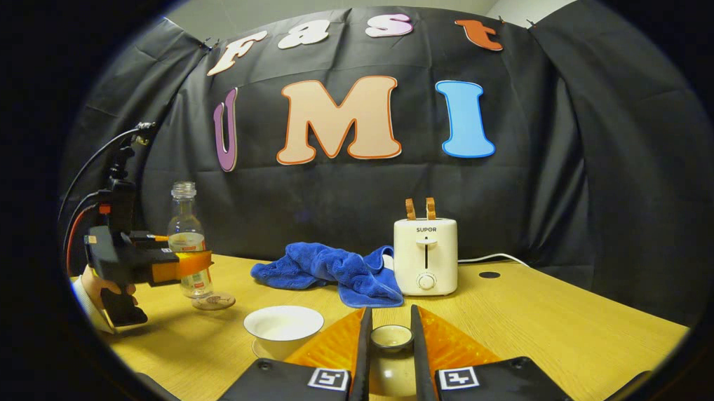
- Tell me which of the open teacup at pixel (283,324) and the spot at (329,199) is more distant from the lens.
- The spot at (329,199).
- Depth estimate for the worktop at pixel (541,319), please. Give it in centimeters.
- ~21.3 cm.
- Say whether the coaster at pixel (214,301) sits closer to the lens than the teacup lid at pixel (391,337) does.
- No.
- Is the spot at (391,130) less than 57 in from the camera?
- Yes.
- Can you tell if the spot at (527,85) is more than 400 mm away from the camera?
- Yes.
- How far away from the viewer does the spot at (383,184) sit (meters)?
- ~0.672 m.
